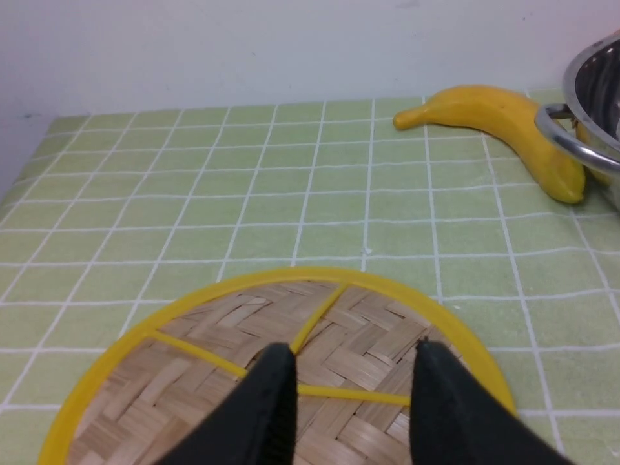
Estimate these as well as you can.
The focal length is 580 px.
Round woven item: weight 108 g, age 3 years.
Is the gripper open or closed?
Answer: Open
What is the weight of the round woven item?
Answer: 108 g
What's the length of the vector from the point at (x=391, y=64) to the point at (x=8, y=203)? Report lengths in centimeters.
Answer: 31.9
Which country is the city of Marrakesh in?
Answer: Marrakesh is in Morocco.
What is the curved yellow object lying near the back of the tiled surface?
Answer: It looks like a banana.
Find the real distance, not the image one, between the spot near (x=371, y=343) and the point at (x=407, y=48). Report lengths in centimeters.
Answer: 30.1
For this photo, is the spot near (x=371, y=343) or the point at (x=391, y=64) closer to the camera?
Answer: spot near (x=371, y=343)
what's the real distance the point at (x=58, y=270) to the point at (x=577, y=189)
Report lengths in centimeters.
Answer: 32.2
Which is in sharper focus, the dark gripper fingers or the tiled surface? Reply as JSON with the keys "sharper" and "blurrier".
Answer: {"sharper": "tiled surface", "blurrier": "gripper fingers"}
